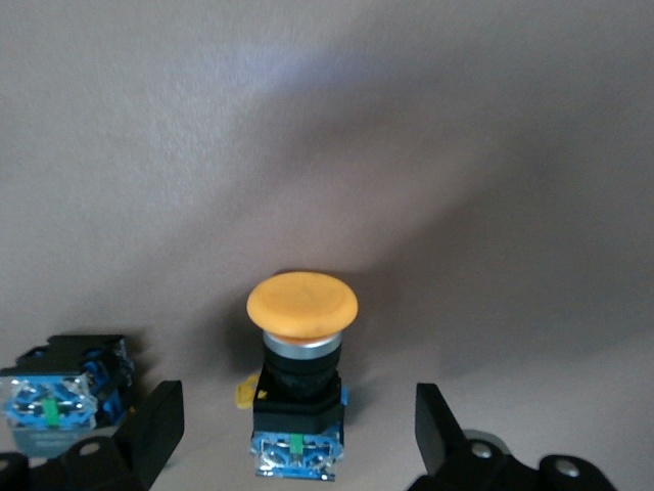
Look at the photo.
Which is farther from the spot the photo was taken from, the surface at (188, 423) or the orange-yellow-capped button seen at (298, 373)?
The surface at (188, 423) is further away.
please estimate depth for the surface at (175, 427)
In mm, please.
Roughly 142 millimeters from the viewpoint.
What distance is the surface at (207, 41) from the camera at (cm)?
13.2 centimeters from the camera.
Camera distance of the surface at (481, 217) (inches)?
Roughly 5.8 inches from the viewpoint.
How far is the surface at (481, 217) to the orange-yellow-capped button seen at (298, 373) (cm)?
About 8.9 centimeters apart.
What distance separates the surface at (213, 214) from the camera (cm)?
Somewhere near 15.2 centimeters.
